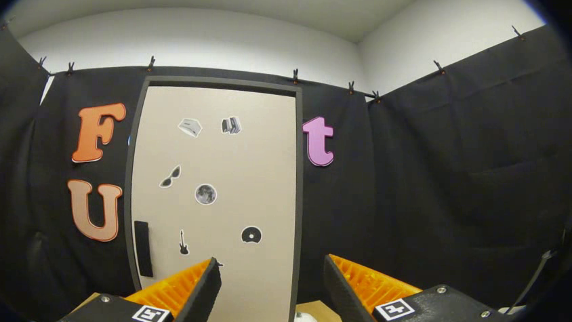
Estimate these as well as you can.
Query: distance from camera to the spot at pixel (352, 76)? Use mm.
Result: 2080 mm.
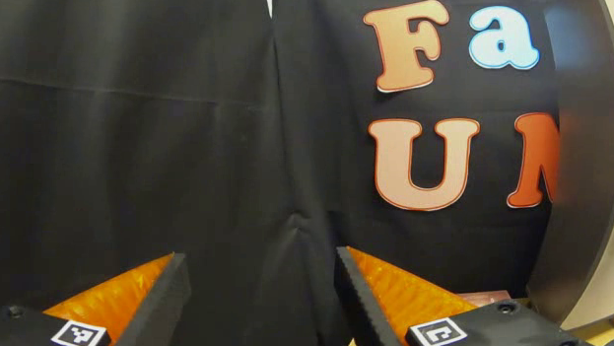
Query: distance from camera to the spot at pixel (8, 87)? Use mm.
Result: 266 mm.
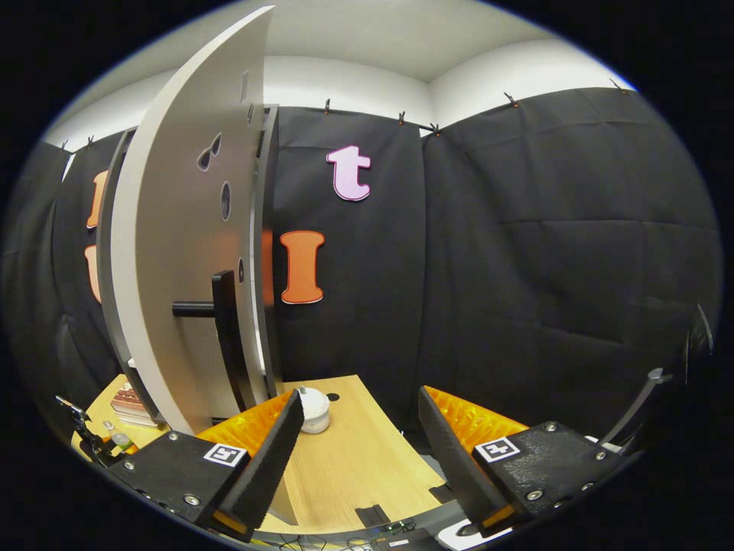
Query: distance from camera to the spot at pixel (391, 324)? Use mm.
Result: 485 mm.
